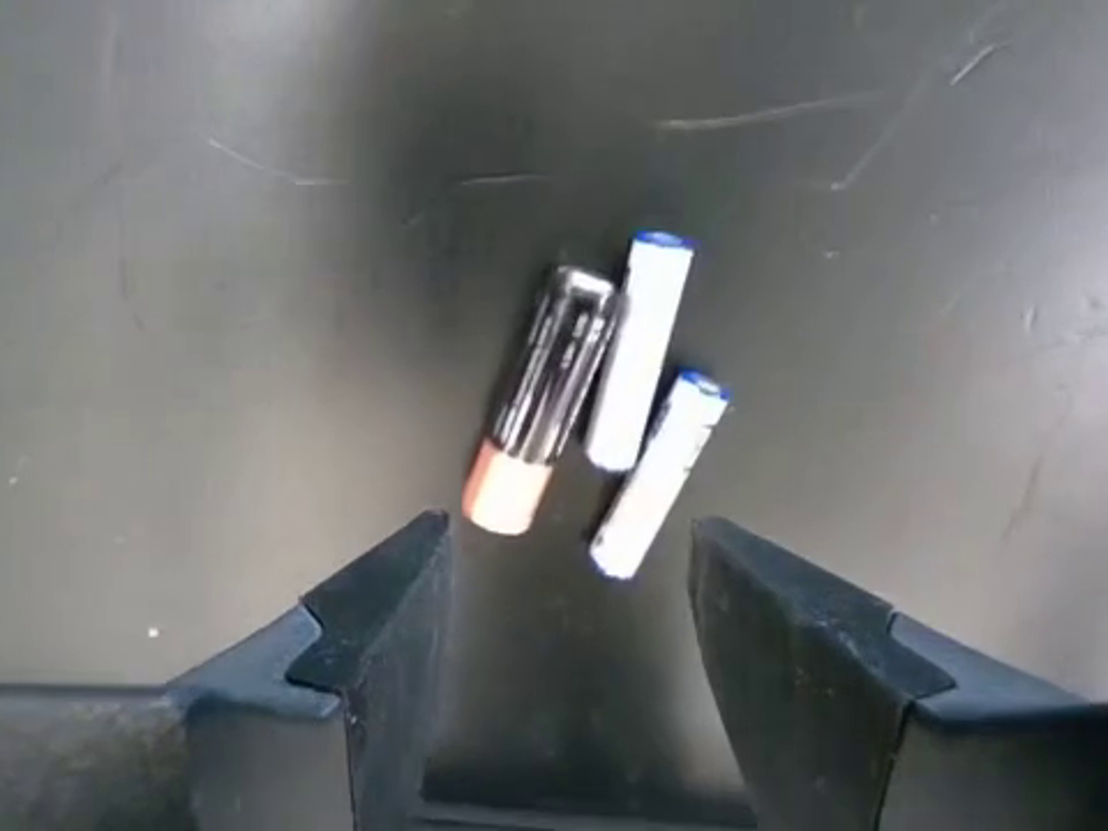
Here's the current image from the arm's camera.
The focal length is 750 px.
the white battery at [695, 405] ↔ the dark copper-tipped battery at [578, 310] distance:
1.1 inches
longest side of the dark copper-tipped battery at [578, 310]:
2.0 inches
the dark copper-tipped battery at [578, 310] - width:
0.5 inches
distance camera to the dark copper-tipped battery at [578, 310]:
5.1 inches
